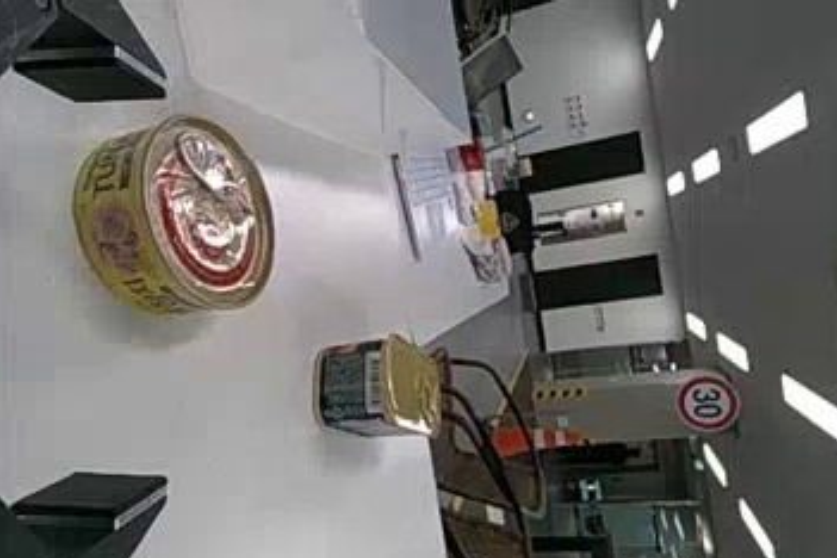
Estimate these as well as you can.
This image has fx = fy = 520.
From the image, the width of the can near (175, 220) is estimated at 7.9 centimeters.
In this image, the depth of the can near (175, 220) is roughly 18.3 centimeters.
